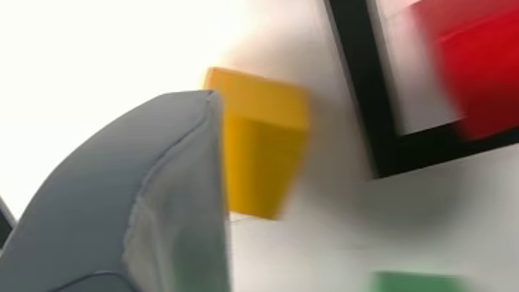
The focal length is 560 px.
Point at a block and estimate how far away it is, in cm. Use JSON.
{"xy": [267, 111], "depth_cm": 19.9}
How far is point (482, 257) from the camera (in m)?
0.26
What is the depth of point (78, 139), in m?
0.25
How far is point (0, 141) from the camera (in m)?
0.25
